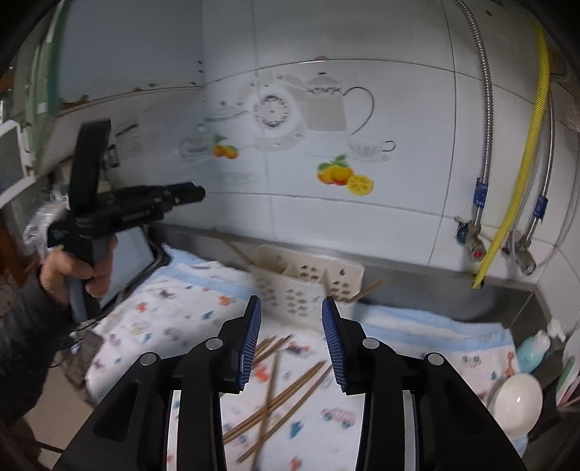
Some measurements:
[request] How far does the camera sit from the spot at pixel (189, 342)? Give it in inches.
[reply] 15.8 inches
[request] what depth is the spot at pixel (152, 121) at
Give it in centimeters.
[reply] 43.8 centimeters
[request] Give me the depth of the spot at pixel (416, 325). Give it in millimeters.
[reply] 390 millimeters
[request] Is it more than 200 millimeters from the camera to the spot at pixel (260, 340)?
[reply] yes
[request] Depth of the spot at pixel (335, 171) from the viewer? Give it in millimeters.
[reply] 361 millimeters
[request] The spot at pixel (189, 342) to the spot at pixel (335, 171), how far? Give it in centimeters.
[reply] 43.7 centimeters
